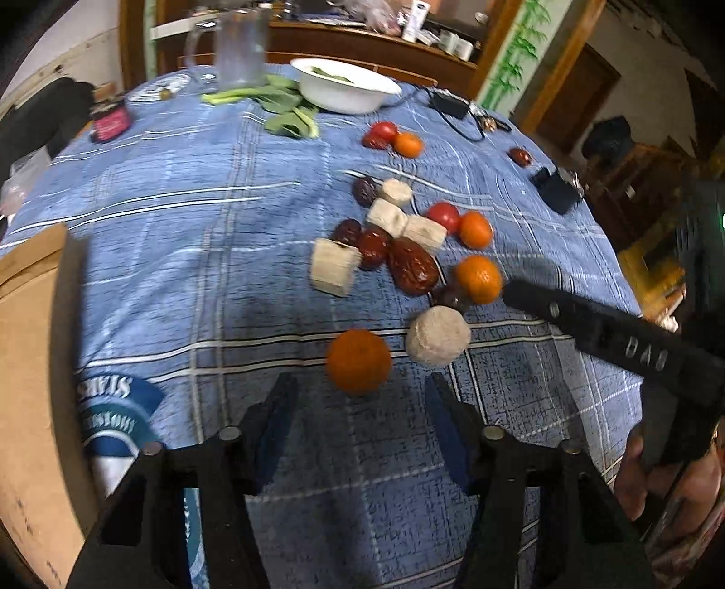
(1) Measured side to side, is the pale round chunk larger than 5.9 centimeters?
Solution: No.
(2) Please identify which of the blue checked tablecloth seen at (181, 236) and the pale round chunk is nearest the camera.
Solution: pale round chunk
